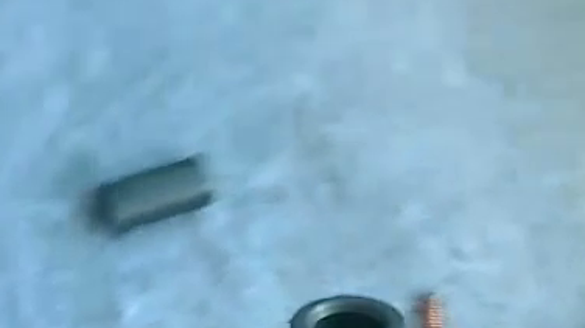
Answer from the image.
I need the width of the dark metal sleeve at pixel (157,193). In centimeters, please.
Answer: 1.7
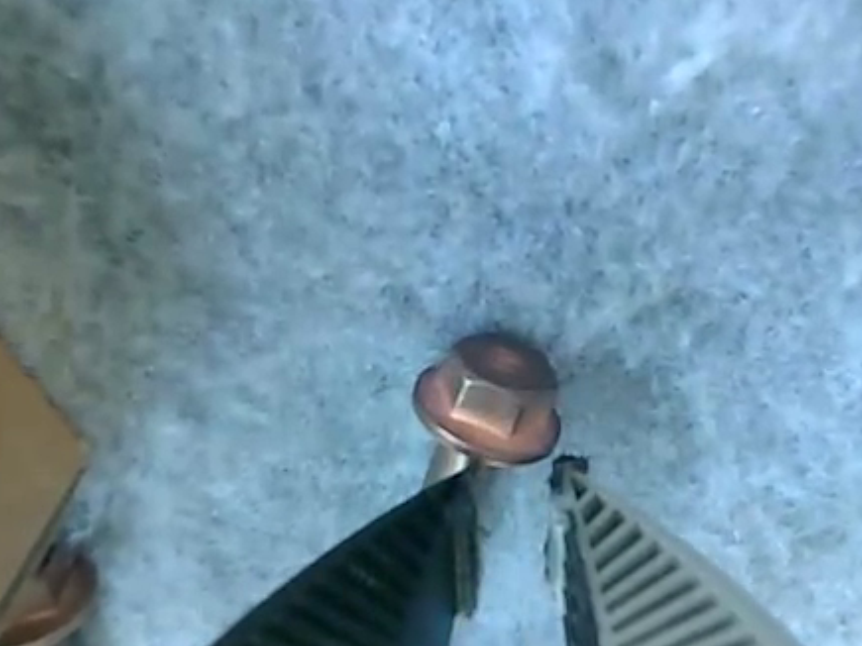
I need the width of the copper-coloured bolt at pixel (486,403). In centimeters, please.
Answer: 1.9
